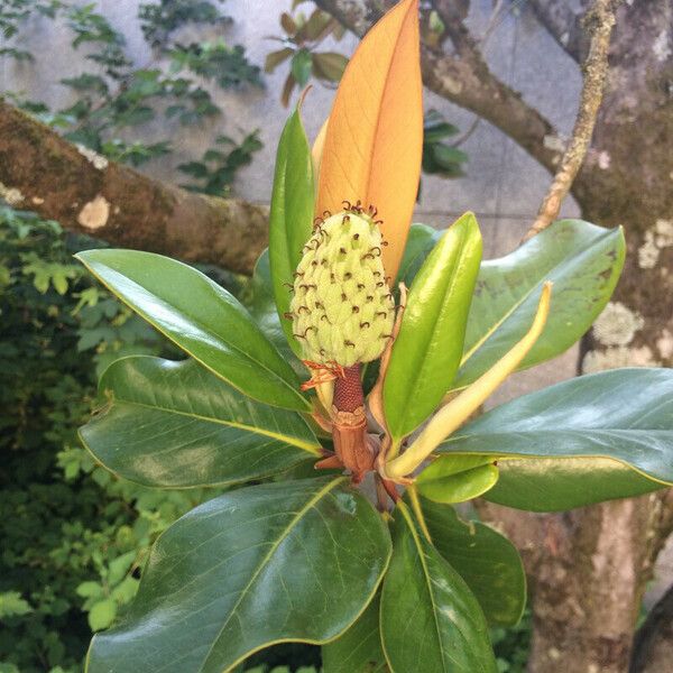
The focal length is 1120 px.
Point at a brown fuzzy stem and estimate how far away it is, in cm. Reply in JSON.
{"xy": [351, 424], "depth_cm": 48.7}
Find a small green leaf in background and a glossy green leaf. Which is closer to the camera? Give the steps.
Small green leaf in background: at (289, 213), depth ≈ 50.6 cm
Glossy green leaf: at (250, 579), depth ≈ 45.8 cm
Compare the depths: 45.8 < 50.6
Closer: glossy green leaf
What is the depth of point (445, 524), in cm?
54.2
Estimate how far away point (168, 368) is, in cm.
55.9
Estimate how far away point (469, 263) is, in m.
0.44
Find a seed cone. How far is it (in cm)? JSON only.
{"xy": [342, 292], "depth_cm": 43.8}
